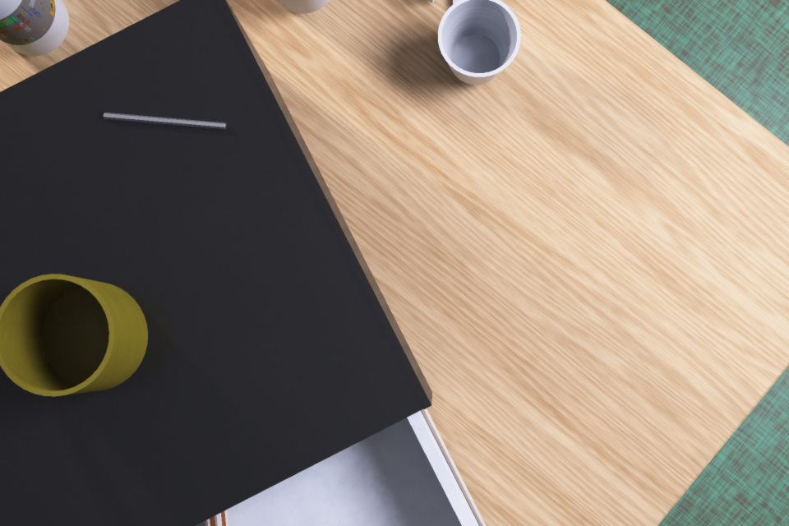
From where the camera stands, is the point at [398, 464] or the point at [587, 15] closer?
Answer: point at [398, 464]
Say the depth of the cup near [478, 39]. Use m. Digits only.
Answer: 1.074
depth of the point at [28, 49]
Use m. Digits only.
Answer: 1.066
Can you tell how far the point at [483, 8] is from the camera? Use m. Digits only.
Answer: 1.020
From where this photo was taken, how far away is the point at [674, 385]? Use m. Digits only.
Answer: 1.052
